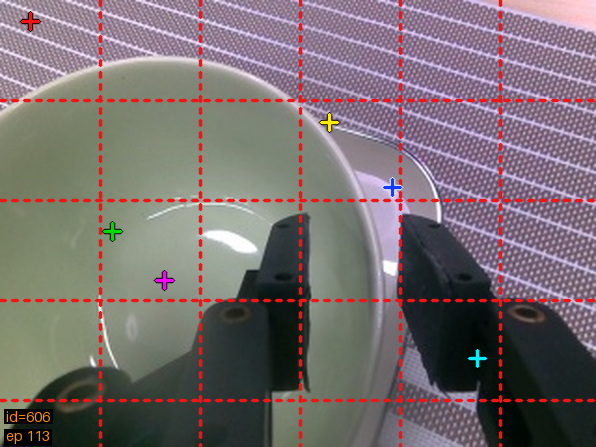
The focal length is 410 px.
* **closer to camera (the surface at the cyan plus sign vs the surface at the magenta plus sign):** the surface at the cyan plus sign
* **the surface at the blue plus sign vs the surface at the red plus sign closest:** the surface at the blue plus sign
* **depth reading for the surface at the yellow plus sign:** 0.17 m
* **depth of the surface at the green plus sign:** 0.15 m
